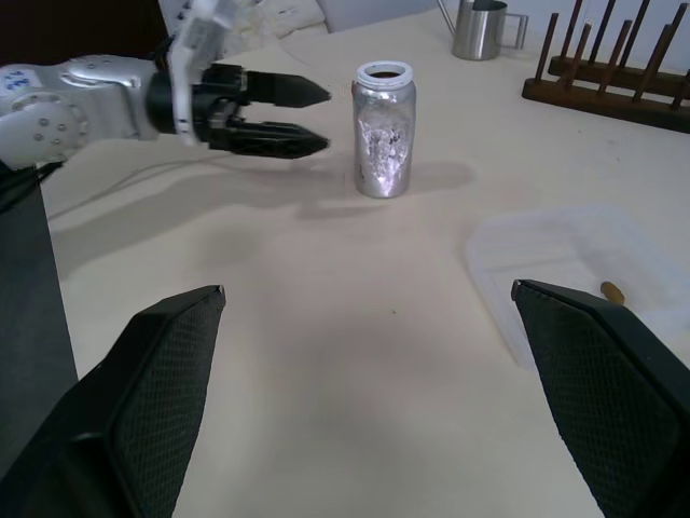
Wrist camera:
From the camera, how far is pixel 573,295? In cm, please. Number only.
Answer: 8
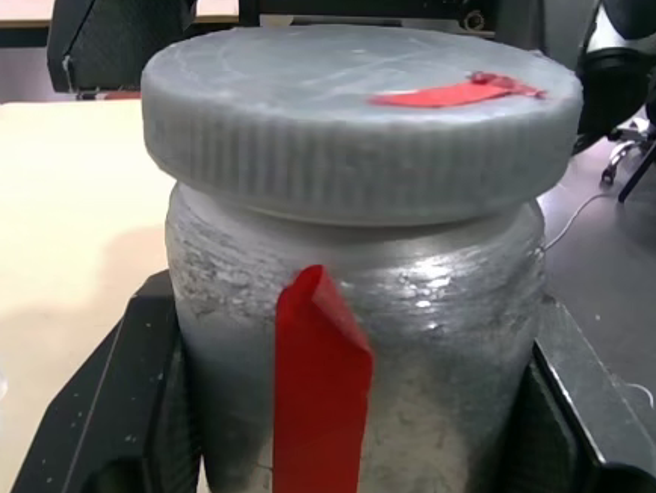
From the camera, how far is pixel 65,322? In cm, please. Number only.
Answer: 31
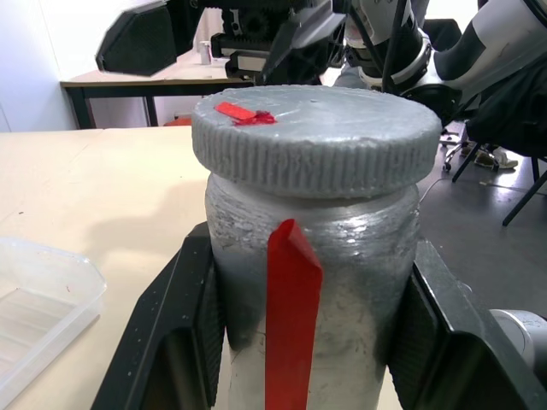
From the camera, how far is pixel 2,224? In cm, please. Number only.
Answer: 37
